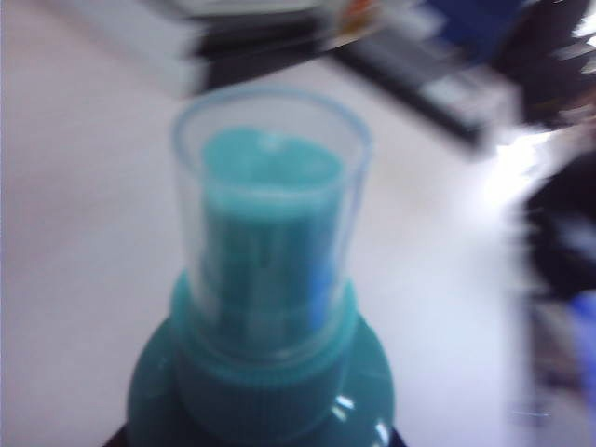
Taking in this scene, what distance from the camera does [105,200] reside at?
0.783 feet

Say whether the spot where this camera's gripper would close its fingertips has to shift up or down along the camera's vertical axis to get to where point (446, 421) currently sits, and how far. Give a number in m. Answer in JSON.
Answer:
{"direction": "down", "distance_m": 0.073}

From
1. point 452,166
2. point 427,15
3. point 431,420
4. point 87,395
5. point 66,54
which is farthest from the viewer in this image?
point 427,15

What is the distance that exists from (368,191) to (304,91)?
0.573ft

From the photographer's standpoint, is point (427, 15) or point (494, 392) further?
point (427, 15)

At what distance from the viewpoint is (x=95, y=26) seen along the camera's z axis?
1.152 feet

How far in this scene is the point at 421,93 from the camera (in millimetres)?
630

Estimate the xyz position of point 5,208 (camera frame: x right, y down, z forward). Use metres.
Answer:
(-0.146, -0.008, 0.206)

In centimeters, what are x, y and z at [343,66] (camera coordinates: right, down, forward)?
(5.5, -23.5, 63.1)

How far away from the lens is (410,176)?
0.462 m

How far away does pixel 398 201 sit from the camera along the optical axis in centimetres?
40.6

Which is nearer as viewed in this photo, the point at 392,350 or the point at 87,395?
the point at 87,395

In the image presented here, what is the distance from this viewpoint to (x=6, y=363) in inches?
6.27

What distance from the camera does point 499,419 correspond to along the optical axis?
0.260 metres

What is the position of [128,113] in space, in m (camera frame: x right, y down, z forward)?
(-0.129, -0.081, 0.309)

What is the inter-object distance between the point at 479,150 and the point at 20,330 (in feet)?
1.969

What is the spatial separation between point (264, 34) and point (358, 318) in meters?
0.332

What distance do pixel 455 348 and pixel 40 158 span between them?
28.4 cm

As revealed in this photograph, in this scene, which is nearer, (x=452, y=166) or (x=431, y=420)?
(x=431, y=420)

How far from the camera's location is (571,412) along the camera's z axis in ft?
0.975

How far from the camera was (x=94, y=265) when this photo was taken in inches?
8.13

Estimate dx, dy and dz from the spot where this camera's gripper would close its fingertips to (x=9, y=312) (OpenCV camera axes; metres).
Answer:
(-0.112, -0.002, 0.078)

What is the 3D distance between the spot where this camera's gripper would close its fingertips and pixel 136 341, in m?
0.116

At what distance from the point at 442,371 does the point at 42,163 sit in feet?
0.874

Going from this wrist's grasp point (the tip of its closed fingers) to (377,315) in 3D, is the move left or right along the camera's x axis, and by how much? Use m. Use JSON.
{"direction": "right", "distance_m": 0.056}

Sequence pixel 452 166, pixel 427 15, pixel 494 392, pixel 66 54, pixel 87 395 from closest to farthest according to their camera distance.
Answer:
1. pixel 87 395
2. pixel 494 392
3. pixel 66 54
4. pixel 452 166
5. pixel 427 15

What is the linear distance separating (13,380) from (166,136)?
0.638 ft
